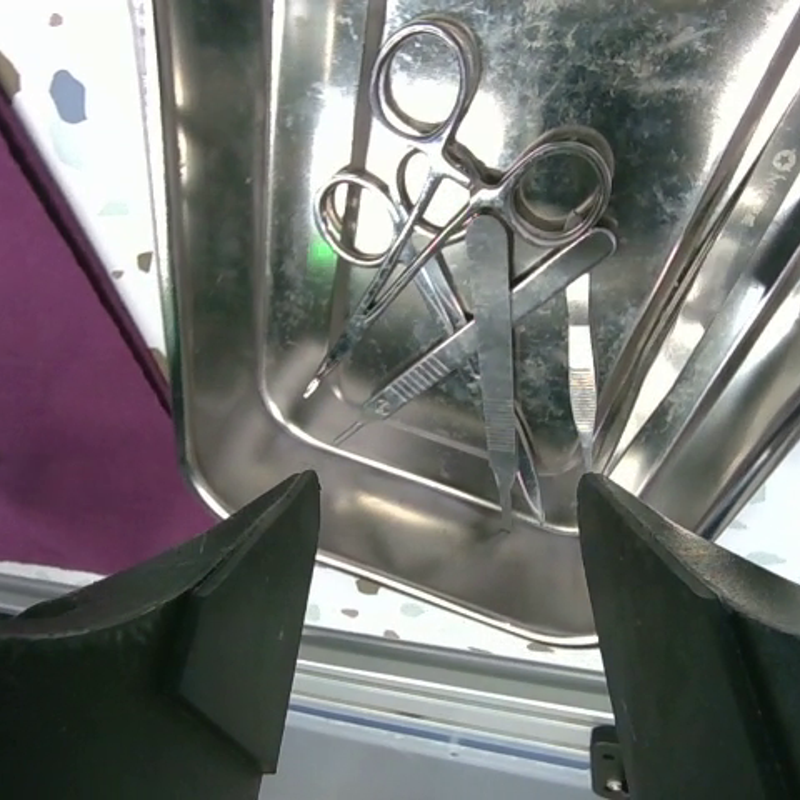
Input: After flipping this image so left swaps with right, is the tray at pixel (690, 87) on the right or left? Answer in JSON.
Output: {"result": "left"}
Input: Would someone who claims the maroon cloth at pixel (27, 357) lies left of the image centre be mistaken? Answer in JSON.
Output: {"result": "no"}
